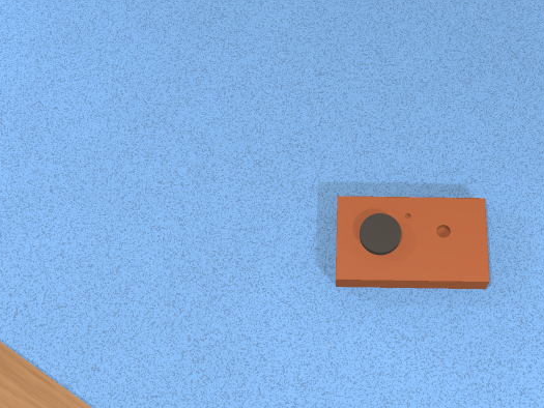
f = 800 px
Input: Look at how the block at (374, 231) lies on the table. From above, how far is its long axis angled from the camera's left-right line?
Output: ~3°
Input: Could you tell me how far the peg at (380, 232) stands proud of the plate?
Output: ~7 mm
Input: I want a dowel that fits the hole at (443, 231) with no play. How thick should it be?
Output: ~11 mm
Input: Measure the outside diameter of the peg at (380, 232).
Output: ~32 mm
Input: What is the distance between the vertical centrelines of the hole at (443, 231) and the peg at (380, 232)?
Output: ~50 mm
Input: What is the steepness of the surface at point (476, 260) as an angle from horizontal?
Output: ~0°
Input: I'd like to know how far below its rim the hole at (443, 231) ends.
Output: ~6 mm
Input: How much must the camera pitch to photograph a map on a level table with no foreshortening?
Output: ~23°
